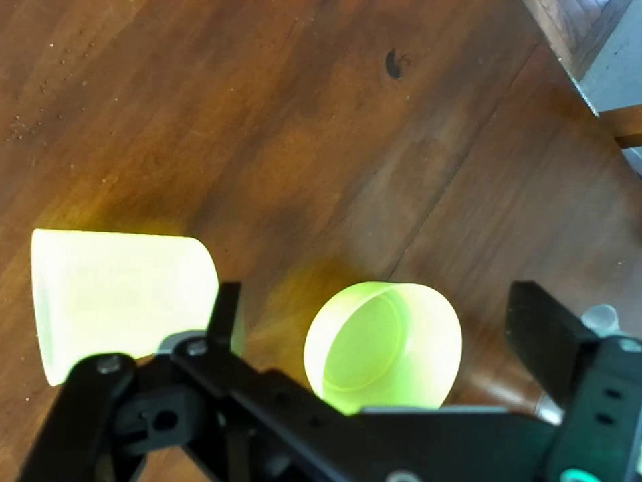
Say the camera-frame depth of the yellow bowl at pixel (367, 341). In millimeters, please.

The distance from the camera to the yellow bowl at pixel (367, 341) is 387 mm.

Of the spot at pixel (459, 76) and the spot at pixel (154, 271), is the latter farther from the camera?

no

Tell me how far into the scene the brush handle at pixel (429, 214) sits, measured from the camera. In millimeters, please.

I can't find the brush handle in this picture.

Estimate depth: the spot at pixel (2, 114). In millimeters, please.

From the viewpoint of this photo, the spot at pixel (2, 114) is 241 mm away.

